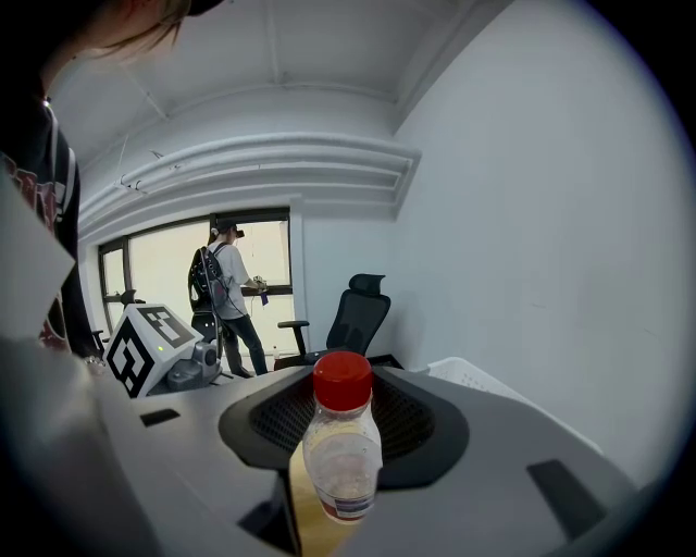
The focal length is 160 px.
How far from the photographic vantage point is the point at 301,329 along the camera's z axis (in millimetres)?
1586

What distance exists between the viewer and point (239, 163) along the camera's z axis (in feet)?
3.322

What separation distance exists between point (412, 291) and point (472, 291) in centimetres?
60.9

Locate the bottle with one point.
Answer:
[342, 457]

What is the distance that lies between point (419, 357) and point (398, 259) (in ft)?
3.063

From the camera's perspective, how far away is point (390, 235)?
1.627 metres

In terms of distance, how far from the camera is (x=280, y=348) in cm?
180.4

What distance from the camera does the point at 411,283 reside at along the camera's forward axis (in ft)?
4.598

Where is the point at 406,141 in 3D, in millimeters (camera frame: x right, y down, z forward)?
(530, -1324, 1197)

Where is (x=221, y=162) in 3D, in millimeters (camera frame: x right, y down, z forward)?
(-1019, -981, 941)

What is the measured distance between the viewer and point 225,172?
112.4cm

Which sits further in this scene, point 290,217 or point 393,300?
point 393,300

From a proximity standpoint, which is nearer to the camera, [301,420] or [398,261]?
[301,420]

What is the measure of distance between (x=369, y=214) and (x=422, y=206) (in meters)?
0.560

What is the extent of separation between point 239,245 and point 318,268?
0.952m

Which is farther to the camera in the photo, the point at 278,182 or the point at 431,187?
the point at 278,182

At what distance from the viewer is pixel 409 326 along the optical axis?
144.9cm

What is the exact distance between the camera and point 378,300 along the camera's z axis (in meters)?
1.141
